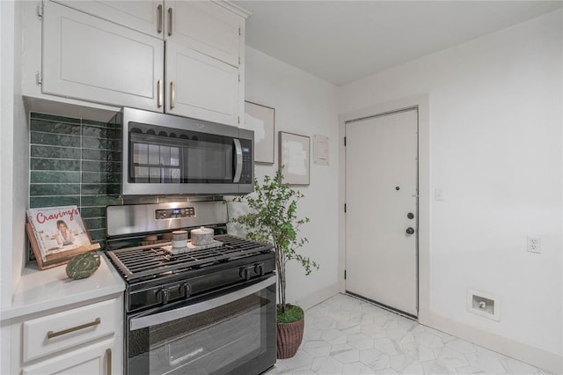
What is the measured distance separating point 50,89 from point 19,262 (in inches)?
29.5

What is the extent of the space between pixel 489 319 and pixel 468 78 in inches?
76.9

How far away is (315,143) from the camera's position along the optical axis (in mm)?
2883

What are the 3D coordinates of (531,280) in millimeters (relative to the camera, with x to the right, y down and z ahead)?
(1809, 671, 1923)

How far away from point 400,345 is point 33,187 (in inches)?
105

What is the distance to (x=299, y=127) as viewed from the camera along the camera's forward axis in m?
2.72

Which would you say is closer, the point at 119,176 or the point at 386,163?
the point at 119,176

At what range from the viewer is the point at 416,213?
99.7 inches

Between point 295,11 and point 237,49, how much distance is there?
482 mm

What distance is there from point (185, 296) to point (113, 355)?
34 cm

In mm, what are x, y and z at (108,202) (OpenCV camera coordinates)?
(-1027, 91, 1580)

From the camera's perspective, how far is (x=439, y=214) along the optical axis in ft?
7.84

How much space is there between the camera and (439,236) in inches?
93.9

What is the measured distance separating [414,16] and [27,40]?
2.22 meters

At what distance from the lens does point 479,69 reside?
217 cm

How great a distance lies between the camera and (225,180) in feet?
5.40

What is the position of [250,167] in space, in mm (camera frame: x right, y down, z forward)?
(-204, -129, 1739)

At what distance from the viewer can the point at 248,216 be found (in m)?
1.99

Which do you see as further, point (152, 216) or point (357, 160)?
point (357, 160)

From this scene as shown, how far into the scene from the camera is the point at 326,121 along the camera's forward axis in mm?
3047

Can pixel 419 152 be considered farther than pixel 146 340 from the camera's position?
Yes

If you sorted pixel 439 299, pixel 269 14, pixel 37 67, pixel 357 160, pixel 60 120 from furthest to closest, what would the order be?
pixel 357 160 > pixel 439 299 > pixel 269 14 > pixel 60 120 > pixel 37 67

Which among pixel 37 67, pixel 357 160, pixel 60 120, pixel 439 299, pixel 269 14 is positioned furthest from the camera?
pixel 357 160
